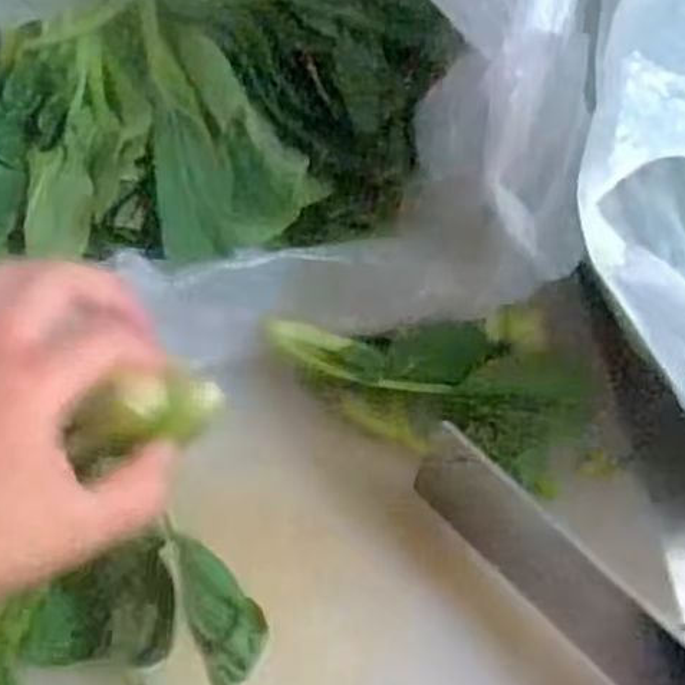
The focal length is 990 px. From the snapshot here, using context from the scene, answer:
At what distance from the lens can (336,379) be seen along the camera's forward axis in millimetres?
484

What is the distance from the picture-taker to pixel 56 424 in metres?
0.339

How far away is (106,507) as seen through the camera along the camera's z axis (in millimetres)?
342

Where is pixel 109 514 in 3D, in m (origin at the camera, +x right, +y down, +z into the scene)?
(-0.082, 0.060, 0.343)

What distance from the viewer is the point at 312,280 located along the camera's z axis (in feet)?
1.545

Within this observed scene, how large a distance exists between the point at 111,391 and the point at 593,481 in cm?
25.8

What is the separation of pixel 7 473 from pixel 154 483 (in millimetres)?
51

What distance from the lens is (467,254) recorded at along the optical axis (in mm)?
464

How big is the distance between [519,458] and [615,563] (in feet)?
0.234

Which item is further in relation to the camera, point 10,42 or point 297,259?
point 10,42

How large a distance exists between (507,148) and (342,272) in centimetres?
10.2

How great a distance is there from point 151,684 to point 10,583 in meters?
0.152

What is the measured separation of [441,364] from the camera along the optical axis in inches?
18.83

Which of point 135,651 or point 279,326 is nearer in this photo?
point 135,651

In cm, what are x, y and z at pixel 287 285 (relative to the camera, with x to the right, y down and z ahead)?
(-2.7, -2.7, 47.1)

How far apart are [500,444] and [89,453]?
21.6cm

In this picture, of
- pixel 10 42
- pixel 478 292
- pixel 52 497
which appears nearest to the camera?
pixel 52 497

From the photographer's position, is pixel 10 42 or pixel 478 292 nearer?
pixel 478 292

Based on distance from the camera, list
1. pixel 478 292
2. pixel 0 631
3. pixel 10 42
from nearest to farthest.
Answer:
pixel 0 631
pixel 478 292
pixel 10 42

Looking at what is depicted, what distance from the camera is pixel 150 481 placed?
1.150ft

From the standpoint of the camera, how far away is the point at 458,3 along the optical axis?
0.394 meters

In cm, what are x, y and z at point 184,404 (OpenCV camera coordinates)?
(-5.7, 2.2, 35.5)

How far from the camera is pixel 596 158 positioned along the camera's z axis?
327mm
